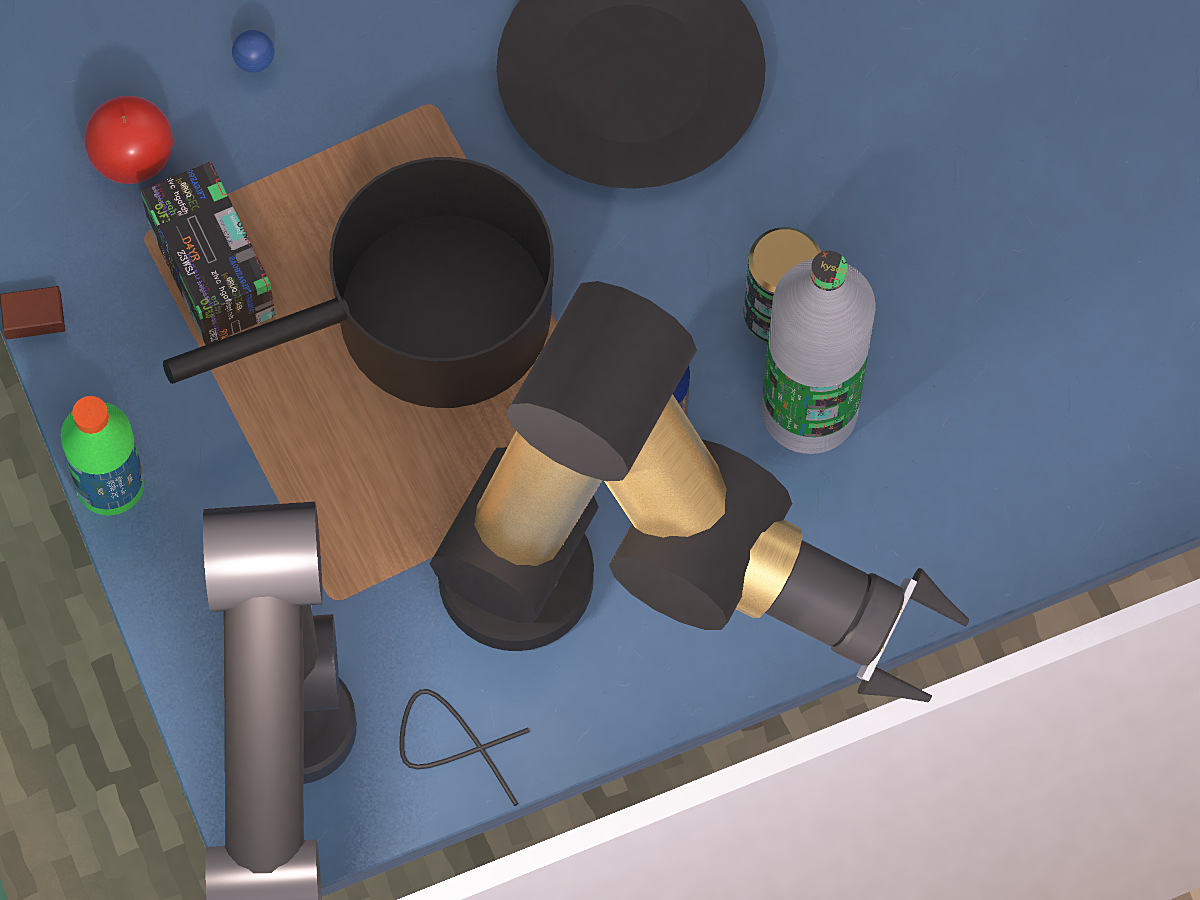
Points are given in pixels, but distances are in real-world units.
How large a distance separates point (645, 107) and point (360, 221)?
0.30 metres

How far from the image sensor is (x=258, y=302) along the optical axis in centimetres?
375.7

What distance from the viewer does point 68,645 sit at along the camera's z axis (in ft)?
15.32

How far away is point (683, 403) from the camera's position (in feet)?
12.06

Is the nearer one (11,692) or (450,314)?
(450,314)

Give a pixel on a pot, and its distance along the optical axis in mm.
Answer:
(425, 286), 3808 mm

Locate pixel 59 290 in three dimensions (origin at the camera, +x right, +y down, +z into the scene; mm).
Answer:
(-492, -145, 3788)

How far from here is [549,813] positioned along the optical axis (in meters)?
4.60

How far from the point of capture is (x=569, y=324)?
124.60 inches

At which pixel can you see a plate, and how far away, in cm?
(631,85), 388.7 cm

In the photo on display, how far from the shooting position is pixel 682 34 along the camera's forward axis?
3907 millimetres

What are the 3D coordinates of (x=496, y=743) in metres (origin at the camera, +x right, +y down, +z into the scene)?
(-0.091, 0.257, 3.646)

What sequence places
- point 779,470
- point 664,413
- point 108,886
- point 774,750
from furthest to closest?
1. point 108,886
2. point 779,470
3. point 774,750
4. point 664,413

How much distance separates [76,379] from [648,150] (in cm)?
56.8

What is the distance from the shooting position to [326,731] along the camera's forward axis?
361.6 centimetres

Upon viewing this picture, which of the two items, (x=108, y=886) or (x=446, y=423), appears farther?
(x=108, y=886)

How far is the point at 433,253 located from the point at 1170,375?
68.3cm

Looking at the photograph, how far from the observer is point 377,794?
3632 mm

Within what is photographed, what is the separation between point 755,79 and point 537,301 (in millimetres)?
300
